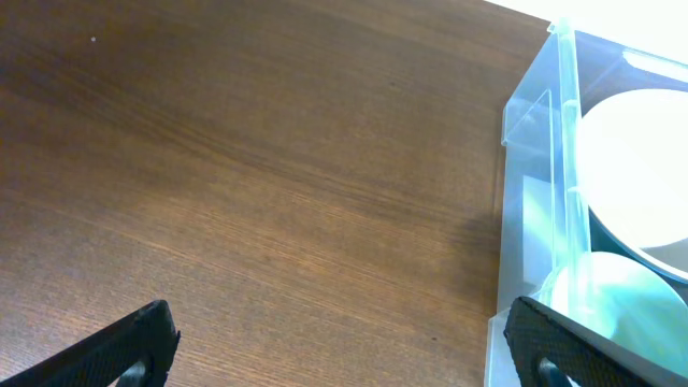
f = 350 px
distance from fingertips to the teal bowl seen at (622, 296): 13 inches
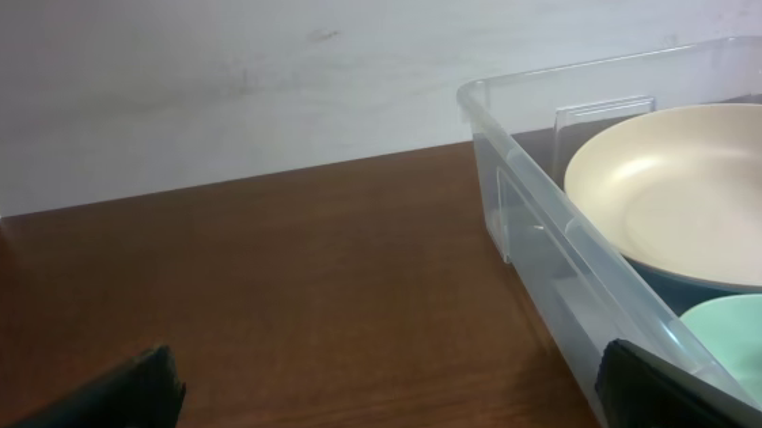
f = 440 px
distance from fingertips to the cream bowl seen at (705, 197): 15 inches
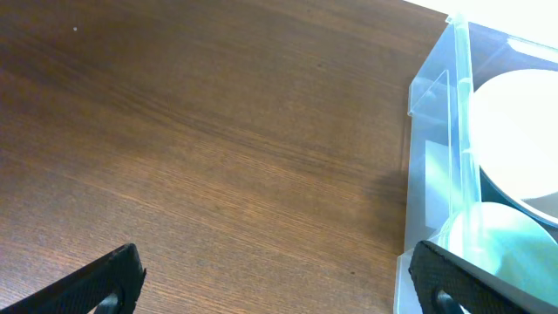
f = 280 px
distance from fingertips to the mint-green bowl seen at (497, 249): 13 inches
